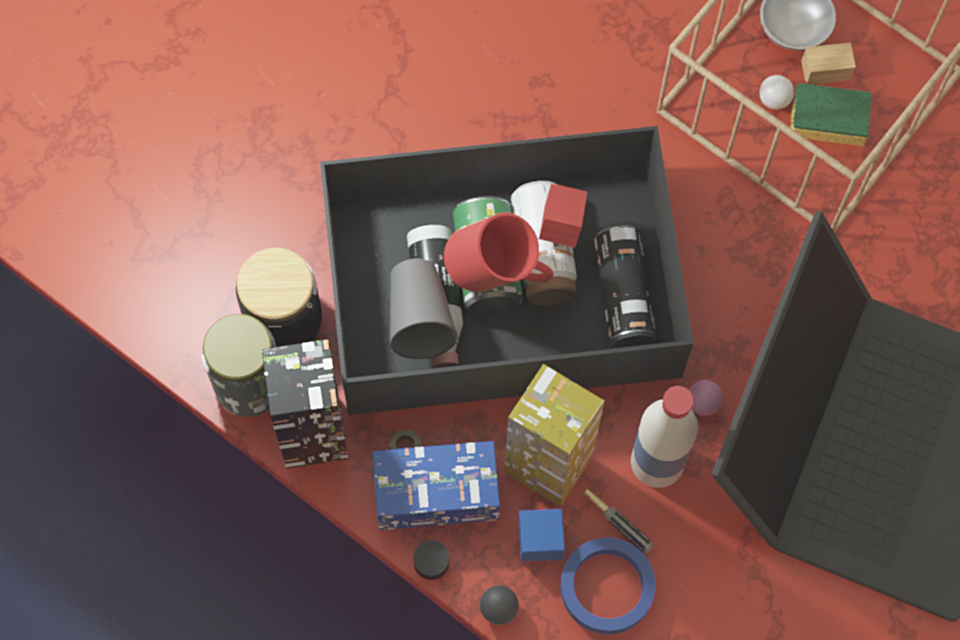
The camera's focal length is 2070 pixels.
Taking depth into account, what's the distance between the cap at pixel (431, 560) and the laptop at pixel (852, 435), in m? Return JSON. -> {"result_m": 0.49}
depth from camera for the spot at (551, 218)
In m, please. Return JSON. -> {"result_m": 2.28}
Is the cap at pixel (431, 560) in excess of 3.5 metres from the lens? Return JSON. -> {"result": false}
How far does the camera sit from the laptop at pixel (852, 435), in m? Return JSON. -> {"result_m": 2.31}
